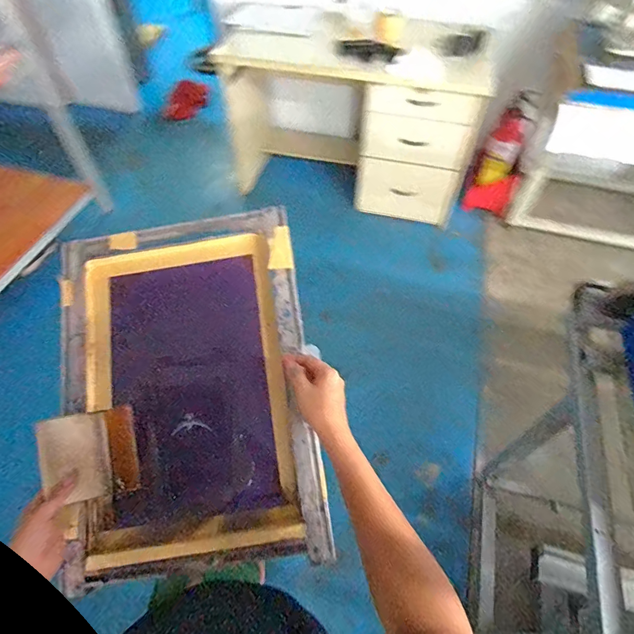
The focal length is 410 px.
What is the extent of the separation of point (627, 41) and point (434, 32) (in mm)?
693

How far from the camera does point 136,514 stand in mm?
604

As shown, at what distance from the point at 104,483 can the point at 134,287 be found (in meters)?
0.32

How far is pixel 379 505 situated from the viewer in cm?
47.4

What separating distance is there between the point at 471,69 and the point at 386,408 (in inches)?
56.84

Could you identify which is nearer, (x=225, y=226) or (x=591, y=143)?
(x=225, y=226)

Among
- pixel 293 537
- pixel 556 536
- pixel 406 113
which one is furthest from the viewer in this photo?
pixel 406 113

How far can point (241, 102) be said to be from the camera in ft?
7.02

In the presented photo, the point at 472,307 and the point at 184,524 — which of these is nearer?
the point at 184,524

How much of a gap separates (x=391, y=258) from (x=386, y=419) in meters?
0.83

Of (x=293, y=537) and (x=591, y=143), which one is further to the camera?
(x=591, y=143)

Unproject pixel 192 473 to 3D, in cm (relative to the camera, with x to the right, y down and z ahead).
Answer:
(-19.2, 24.2, 63.0)

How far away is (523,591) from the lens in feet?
3.55

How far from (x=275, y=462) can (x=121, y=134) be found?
2.40m

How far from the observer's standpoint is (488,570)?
1.20 meters

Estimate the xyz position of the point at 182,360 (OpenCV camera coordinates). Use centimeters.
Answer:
(-22.6, 7.3, 68.6)

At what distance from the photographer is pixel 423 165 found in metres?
1.86

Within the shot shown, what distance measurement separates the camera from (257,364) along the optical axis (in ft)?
2.21

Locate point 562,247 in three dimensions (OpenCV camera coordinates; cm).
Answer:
(117.7, -33.4, 195.4)

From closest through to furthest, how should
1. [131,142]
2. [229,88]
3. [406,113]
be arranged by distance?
1. [406,113]
2. [229,88]
3. [131,142]

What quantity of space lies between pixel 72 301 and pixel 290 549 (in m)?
0.52

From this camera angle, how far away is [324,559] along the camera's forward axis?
563 mm

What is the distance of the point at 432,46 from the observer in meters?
1.69
